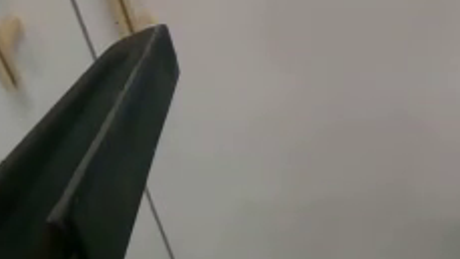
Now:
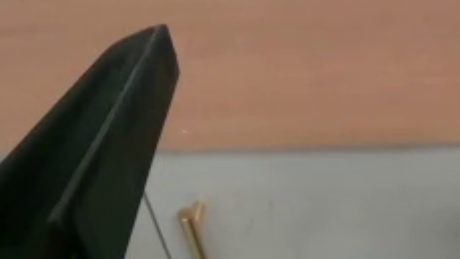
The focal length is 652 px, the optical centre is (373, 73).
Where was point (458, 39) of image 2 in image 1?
out of view
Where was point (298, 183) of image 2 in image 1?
out of view
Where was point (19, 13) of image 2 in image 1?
out of view
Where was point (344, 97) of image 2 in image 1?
out of view
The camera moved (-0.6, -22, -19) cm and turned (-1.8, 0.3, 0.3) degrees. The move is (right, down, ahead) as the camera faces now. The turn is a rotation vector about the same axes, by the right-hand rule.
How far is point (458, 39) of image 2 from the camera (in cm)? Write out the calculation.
In image 1: out of view, so can't triangulate
Estimated depth ≈ 49.9 cm
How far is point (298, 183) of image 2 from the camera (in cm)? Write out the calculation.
In image 1: out of view, so can't triangulate
Estimated depth ≈ 47.1 cm
